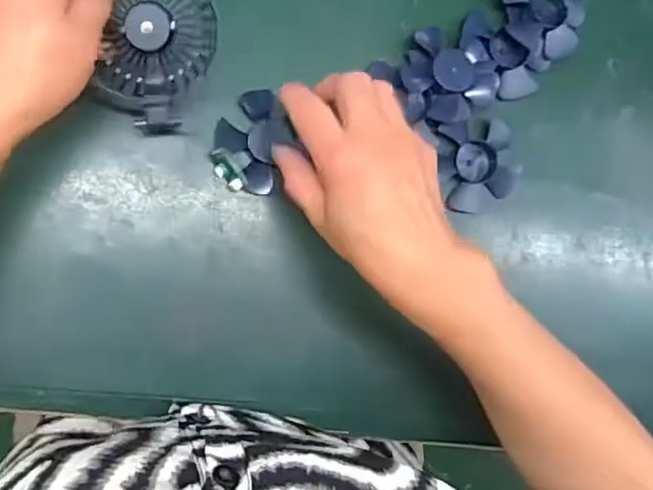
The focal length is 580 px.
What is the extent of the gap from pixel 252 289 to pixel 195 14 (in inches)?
7.50

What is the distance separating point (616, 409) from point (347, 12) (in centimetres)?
30.9

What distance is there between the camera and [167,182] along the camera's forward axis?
15.34 inches

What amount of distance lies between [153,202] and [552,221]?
0.975 feet

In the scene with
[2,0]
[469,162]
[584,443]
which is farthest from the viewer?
[469,162]

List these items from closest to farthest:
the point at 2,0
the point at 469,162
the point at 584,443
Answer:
the point at 2,0 → the point at 584,443 → the point at 469,162

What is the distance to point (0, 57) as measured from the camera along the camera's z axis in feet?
0.889

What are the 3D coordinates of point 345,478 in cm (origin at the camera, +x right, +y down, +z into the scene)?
(0.6, 11.2, 29.3)

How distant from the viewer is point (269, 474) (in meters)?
0.291

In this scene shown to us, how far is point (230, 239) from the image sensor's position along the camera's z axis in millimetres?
404

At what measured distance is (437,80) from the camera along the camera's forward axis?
41.8 cm

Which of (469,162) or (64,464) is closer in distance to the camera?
(64,464)

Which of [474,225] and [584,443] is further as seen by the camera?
[474,225]

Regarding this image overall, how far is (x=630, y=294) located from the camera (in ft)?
1.622

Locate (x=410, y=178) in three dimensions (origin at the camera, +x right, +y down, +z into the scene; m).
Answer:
(0.043, -0.038, 0.331)

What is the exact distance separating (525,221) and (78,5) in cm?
34.4

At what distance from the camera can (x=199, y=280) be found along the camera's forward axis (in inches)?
15.79

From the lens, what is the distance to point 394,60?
1.395 feet

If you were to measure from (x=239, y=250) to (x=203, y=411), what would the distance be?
11.1 centimetres

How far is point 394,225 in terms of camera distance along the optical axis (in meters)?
0.326

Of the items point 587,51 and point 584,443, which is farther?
point 587,51

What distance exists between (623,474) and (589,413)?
0.036 metres

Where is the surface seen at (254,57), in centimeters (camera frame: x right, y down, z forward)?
(-5.4, -13.4, 40.4)
